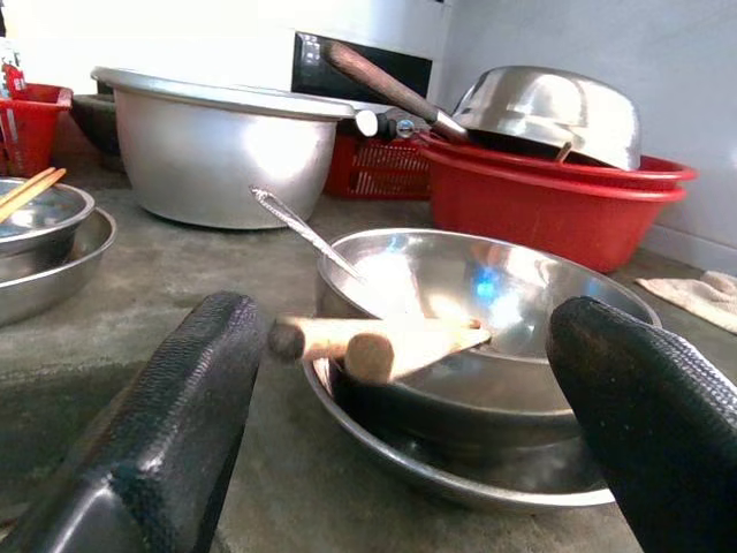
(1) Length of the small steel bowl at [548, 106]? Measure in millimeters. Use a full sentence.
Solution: At its longest, the small steel bowl at [548, 106] measures roughly 168 millimetres.
